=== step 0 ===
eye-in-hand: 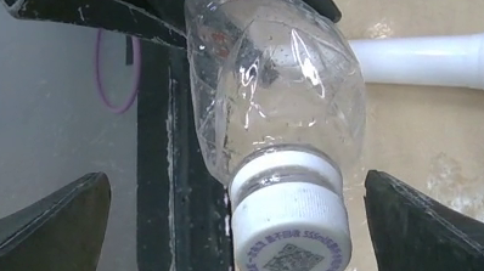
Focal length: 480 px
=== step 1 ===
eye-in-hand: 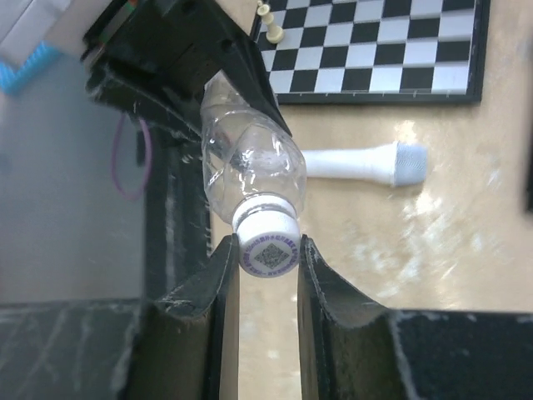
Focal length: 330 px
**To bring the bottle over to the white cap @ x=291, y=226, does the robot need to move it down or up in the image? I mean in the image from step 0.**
down

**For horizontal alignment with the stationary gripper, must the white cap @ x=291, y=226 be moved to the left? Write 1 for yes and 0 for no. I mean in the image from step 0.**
1

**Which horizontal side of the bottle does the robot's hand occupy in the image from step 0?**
left

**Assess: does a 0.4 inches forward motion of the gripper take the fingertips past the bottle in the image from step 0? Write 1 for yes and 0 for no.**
0

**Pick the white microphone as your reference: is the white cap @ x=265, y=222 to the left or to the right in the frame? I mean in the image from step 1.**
left

